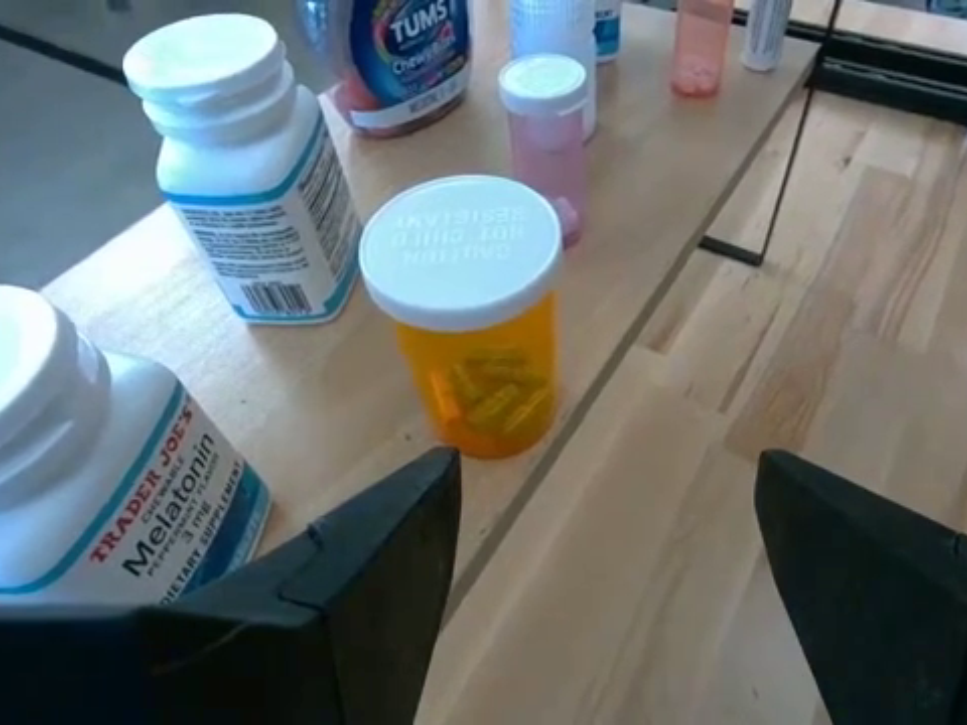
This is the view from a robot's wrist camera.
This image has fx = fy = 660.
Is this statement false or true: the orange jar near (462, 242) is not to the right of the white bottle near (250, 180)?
false
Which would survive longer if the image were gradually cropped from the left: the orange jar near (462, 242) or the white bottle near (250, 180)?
the orange jar
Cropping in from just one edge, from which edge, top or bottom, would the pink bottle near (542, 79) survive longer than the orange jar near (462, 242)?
bottom
